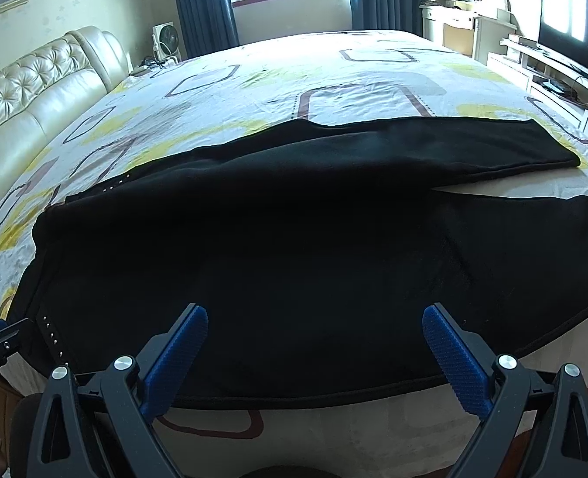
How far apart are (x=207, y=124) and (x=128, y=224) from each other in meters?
0.259

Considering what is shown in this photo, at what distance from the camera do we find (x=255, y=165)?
0.236 meters

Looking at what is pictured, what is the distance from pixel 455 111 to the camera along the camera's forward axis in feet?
1.142

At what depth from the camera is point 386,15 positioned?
1.995 metres

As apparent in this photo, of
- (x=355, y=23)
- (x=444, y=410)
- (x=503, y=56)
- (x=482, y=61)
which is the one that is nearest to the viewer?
(x=444, y=410)

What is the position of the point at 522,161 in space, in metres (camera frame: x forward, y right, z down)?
(0.234, 0.287, -0.097)

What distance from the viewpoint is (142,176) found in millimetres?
324

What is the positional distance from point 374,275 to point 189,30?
3132mm

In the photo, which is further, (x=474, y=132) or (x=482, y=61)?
(x=482, y=61)

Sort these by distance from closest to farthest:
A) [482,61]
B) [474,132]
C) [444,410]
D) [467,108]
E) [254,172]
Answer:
[444,410] < [254,172] < [474,132] < [467,108] < [482,61]

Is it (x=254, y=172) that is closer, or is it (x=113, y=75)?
(x=254, y=172)

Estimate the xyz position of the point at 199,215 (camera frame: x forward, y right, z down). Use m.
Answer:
(0.245, -0.091, -0.022)

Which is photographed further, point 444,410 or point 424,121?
point 424,121

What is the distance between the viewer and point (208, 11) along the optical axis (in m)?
1.902

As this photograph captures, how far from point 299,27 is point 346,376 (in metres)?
3.204

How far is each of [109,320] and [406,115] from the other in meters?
0.452

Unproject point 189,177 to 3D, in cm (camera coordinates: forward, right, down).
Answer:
(23.9, -10.1, -5.8)

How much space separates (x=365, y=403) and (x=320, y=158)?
201mm

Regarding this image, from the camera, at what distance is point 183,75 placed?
2.902 feet

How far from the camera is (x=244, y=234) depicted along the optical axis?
225mm

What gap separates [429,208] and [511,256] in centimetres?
8.6

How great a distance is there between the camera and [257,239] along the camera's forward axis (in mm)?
220

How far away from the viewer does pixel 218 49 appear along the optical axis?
2.272 metres
